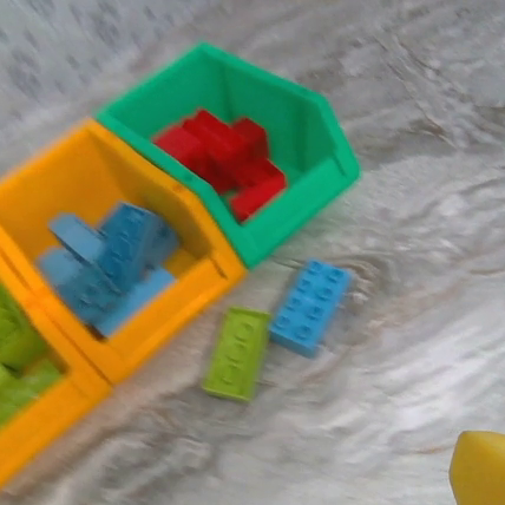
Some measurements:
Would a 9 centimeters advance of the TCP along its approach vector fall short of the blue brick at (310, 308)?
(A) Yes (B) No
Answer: A
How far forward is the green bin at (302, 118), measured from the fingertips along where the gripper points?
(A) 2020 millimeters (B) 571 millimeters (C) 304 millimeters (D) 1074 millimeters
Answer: C
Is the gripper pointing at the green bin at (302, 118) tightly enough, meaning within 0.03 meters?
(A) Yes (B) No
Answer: B
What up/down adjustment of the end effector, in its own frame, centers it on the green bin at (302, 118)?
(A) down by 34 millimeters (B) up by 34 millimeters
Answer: B
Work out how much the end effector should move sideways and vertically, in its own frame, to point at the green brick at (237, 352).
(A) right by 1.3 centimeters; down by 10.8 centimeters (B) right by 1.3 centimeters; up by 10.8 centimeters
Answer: A
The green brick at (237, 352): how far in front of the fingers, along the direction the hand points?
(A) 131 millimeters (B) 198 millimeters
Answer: B
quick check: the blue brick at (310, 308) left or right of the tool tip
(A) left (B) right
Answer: B
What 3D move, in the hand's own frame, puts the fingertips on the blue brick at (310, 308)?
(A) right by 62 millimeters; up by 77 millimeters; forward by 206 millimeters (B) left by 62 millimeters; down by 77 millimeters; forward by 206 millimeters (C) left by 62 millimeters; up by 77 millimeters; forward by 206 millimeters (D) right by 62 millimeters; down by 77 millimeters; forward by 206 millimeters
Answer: D
